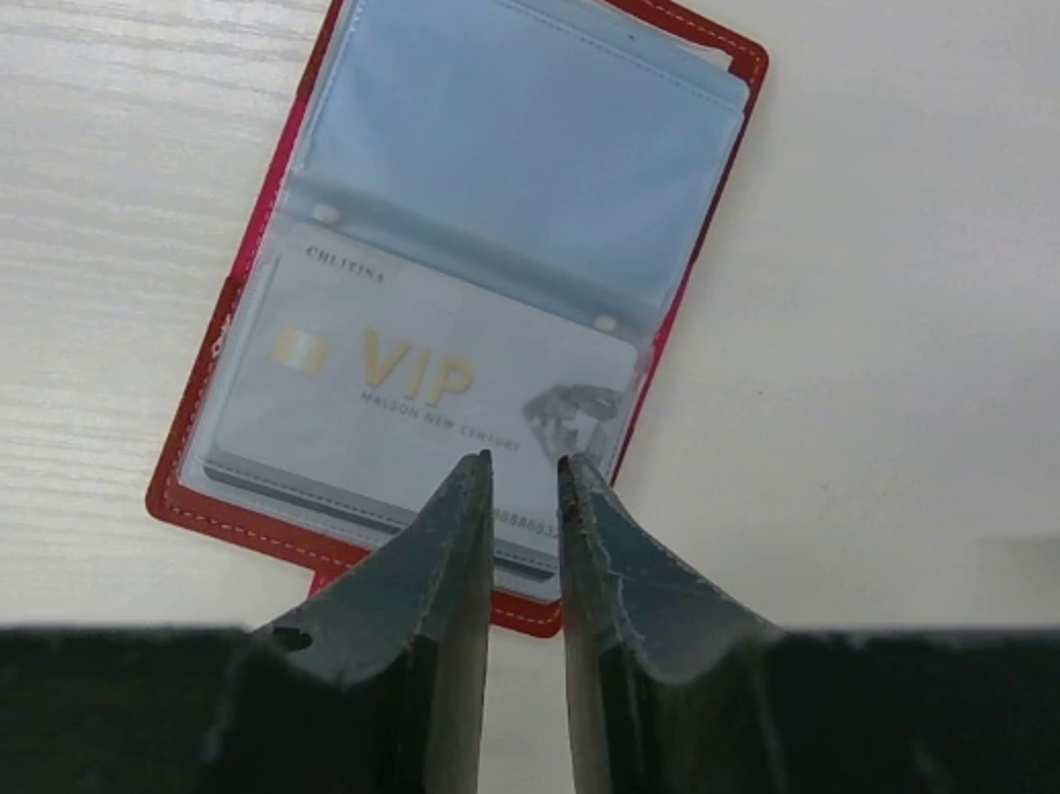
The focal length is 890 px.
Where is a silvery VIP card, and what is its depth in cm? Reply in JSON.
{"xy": [394, 372], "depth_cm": 20.3}
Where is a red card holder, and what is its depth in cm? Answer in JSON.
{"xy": [189, 509], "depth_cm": 20.0}
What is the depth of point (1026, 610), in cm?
25.1
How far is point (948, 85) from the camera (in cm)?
23.8
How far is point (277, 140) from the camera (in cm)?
20.4
